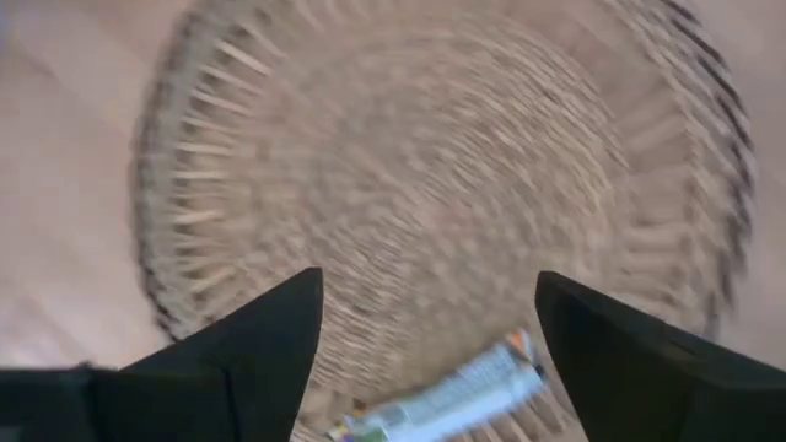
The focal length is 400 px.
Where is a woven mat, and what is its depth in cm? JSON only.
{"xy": [429, 184], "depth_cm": 22.5}
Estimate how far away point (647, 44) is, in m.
0.21
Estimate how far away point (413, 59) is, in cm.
22.8
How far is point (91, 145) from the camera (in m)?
0.27
